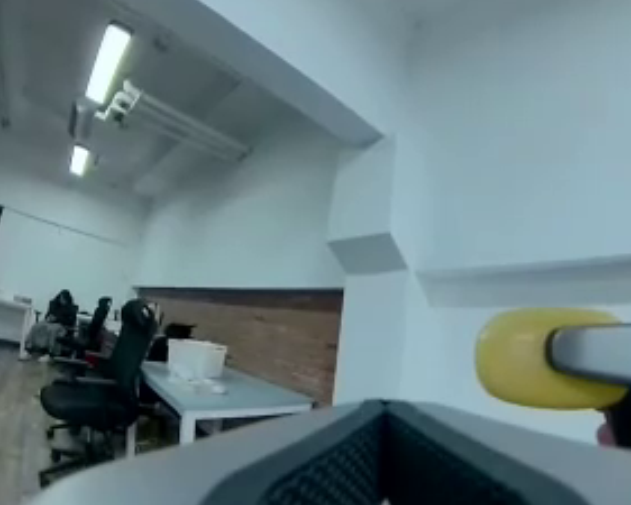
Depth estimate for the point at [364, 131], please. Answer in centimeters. The camera is 158.0 centimeters from the point at [364, 131].
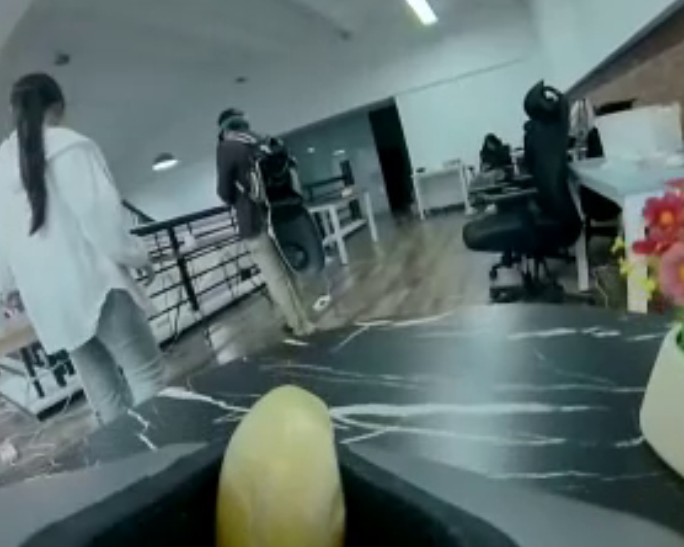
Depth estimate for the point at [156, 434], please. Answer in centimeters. The camera is 38.5 centimeters from the point at [156, 434].
